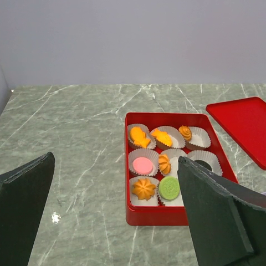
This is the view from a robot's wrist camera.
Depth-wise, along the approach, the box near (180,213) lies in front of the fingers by 4.5 cm.
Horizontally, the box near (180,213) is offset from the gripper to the right.
